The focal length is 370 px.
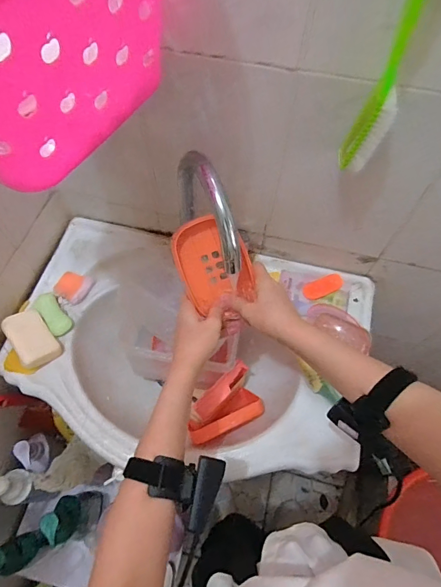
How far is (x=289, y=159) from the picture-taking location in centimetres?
51.5

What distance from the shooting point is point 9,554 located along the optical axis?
2.157ft

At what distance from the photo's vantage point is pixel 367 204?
0.542 meters

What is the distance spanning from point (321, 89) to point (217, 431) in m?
0.501

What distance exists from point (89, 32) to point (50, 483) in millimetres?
685

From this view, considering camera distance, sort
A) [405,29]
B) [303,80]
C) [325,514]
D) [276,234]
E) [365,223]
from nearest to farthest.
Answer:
[405,29] < [303,80] < [365,223] < [276,234] < [325,514]

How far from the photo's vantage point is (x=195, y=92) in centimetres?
45.4

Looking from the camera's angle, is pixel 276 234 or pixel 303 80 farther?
pixel 276 234

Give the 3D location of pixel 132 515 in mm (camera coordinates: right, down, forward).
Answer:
(-79, 200, 340)

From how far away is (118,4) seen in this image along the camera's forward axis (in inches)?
10.67

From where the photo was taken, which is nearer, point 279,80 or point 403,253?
point 279,80

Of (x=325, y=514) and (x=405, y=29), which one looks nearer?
(x=405, y=29)

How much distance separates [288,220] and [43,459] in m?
0.657

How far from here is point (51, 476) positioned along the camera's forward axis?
2.180ft

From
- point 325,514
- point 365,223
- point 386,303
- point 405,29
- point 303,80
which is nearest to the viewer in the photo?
point 405,29

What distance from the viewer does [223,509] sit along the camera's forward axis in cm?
112.6

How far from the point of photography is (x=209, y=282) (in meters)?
0.516

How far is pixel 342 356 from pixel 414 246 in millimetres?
305

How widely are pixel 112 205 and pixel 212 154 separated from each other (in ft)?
0.857

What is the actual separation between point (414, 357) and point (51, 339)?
96.5cm

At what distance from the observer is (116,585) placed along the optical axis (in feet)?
1.001

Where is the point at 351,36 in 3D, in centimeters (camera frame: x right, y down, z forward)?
(12.8, -25.1, 36.0)

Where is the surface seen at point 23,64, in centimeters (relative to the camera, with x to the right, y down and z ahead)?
(-12.7, -14.9, 23.7)
